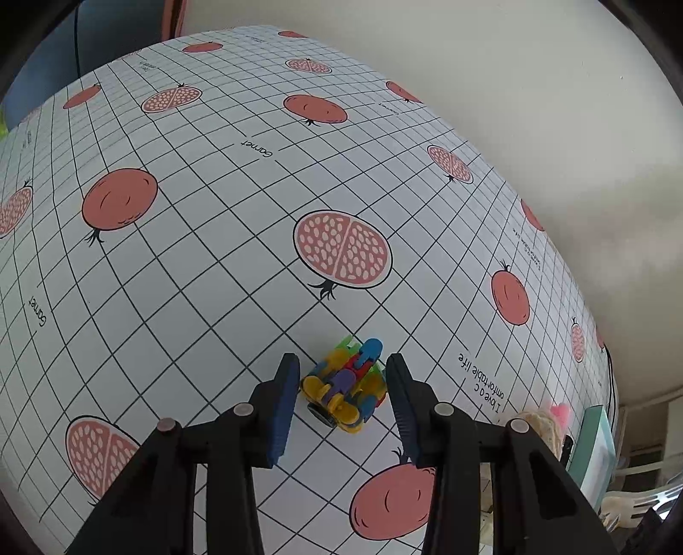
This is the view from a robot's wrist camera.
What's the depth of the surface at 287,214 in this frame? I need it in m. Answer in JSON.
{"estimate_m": 0.156}
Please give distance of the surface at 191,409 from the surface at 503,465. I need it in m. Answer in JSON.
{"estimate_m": 0.124}
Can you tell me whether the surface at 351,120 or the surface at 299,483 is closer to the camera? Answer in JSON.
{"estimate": "surface at 299,483"}
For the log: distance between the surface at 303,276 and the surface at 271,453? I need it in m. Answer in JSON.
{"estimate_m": 0.101}
